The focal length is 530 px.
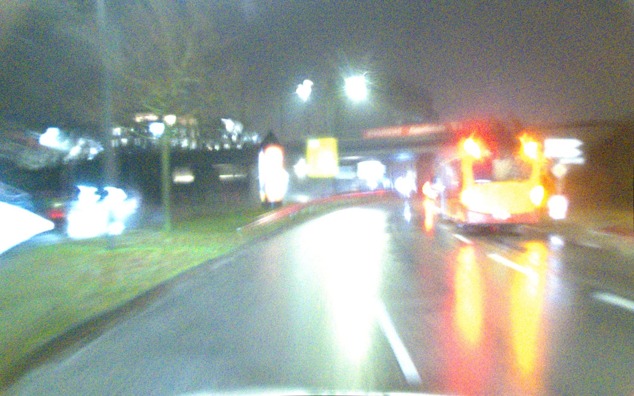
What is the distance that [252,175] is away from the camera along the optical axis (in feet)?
245

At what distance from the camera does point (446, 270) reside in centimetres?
1016

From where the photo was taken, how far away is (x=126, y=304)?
6.66m

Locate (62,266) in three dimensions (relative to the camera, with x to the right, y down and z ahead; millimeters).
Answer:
(-4805, 1270, 9868)

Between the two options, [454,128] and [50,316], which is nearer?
[50,316]

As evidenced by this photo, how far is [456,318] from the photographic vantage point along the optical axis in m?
6.47

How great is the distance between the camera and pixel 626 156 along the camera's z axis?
43.3 metres

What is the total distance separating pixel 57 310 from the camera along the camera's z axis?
5846 mm

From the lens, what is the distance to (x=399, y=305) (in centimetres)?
709

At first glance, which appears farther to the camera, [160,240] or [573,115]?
[573,115]

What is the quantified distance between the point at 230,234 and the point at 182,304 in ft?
29.8

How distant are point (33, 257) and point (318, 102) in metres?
36.2

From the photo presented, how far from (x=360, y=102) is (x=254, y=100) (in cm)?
2934

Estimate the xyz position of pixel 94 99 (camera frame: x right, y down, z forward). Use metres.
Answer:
(-7.25, -2.91, 17.02)

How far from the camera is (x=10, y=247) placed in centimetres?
1222

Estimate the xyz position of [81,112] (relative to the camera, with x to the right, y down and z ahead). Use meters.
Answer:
(-7.50, -2.45, 16.59)

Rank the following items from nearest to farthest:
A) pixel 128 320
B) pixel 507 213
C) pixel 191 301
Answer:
pixel 128 320 < pixel 191 301 < pixel 507 213

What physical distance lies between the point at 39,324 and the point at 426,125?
56563 millimetres

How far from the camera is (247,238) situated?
49.9ft

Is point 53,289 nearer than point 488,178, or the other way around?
point 53,289

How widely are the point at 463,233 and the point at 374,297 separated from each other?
10409 millimetres

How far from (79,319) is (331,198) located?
133 ft

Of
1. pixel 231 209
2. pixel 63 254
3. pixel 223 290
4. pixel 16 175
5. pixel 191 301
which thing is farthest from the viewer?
pixel 16 175
